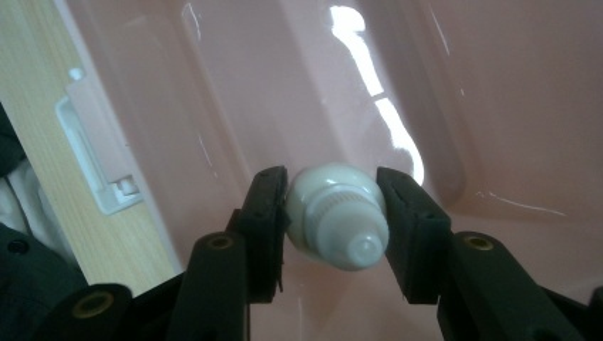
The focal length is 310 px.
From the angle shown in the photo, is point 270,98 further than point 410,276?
Yes

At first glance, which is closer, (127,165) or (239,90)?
(127,165)

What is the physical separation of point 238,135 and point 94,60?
12.8 cm

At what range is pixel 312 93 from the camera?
21.4cm

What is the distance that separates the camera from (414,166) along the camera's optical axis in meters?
0.217

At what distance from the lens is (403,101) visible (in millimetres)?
213

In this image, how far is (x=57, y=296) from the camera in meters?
0.301

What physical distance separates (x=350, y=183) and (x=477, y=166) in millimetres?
168

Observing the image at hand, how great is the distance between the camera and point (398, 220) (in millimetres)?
81

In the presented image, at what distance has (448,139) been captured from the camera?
0.214m

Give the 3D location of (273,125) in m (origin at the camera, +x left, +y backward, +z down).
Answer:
(0.019, -0.217, -0.031)

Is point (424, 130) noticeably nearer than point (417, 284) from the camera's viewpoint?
No

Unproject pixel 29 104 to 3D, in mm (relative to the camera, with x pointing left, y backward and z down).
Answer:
(194, -219, -47)

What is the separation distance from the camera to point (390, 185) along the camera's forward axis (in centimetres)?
8.7

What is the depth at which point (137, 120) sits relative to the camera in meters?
0.106

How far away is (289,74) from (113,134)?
14.2 centimetres

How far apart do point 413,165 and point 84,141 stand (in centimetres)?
19.0

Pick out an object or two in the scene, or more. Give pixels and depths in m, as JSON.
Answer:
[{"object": "small white bottle", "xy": [339, 219], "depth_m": 0.073}]
